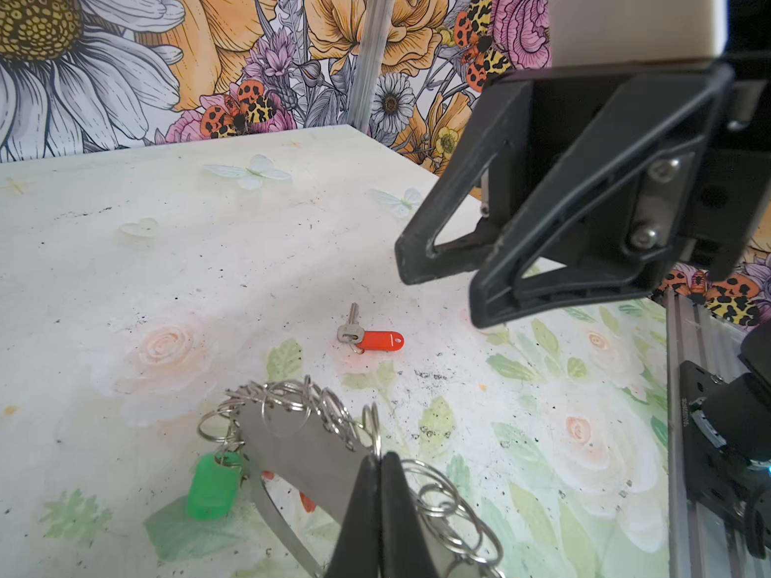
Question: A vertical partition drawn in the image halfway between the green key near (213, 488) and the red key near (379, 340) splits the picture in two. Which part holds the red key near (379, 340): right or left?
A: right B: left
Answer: A

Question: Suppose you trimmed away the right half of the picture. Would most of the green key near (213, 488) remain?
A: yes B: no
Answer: A

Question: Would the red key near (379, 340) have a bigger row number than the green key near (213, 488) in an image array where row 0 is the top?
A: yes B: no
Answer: B

